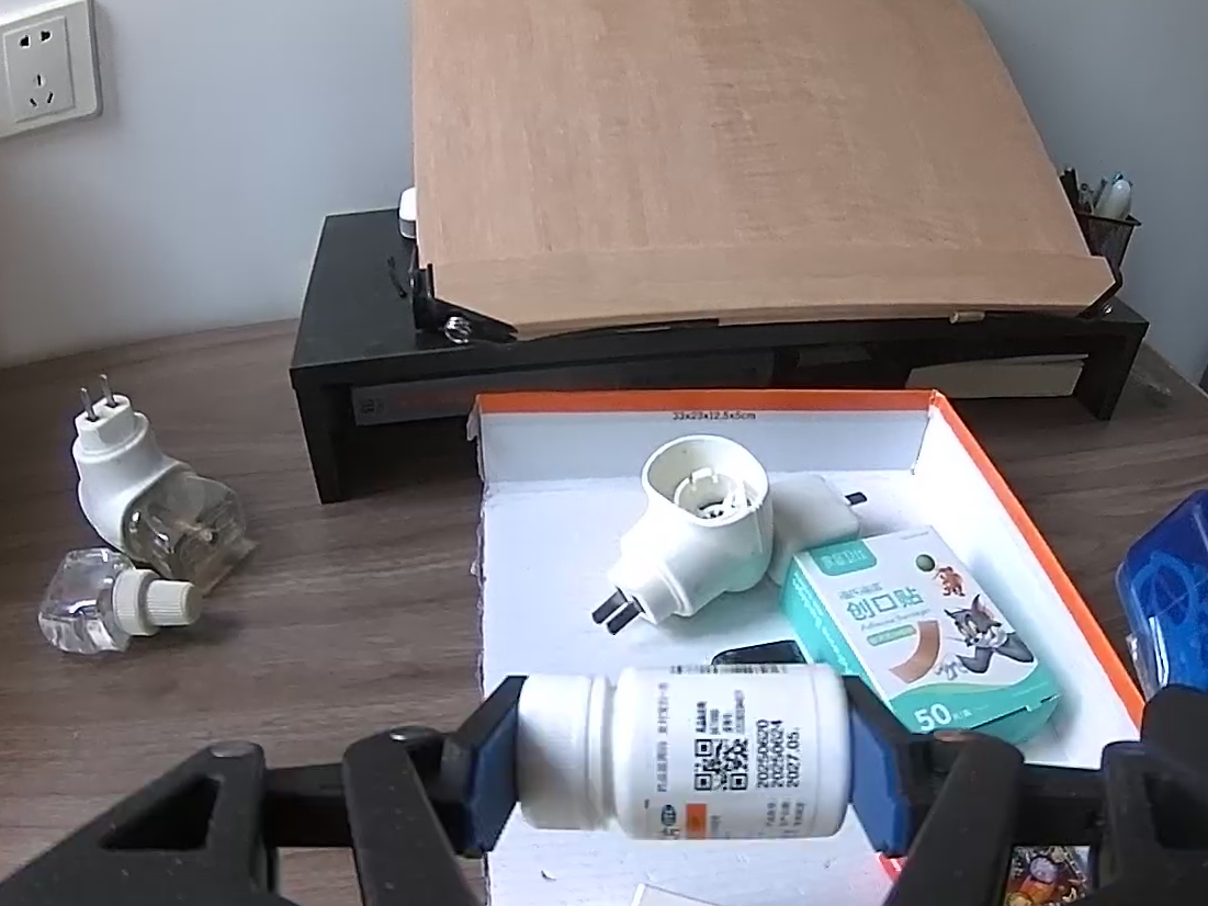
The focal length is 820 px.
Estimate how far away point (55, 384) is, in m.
0.43
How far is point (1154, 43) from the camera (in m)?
0.56
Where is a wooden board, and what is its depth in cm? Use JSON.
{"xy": [647, 139], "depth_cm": 39.2}
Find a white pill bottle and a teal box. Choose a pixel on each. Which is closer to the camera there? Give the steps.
White pill bottle: at (678, 754), depth: about 12.3 cm
Teal box: at (885, 610), depth: about 30.6 cm
Comparison: 12.3 < 30.6
Closer to the camera: white pill bottle
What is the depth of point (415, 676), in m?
0.30
